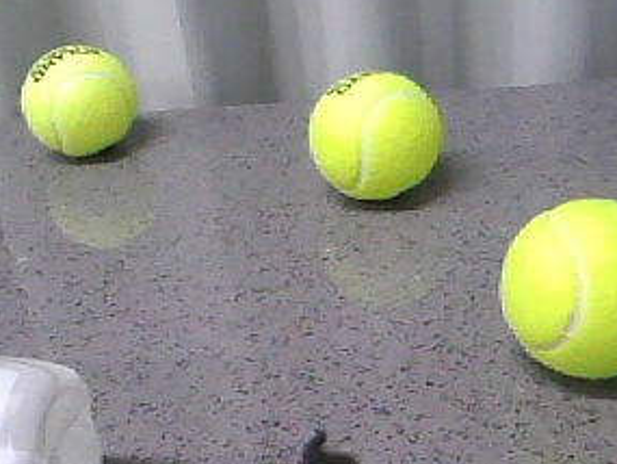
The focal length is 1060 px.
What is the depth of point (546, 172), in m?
0.55
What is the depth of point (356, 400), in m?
0.41
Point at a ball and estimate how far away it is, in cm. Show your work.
Location: (592, 282)
Endpoints: (595, 200), (595, 378)
Size in pixels = 378 - 200 = 178 px
Real size: about 6.4 cm
Depth = focal length * real size / size in pixels = 1060 * 6.4 / 178 = 38.1 cm
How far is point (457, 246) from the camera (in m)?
0.50
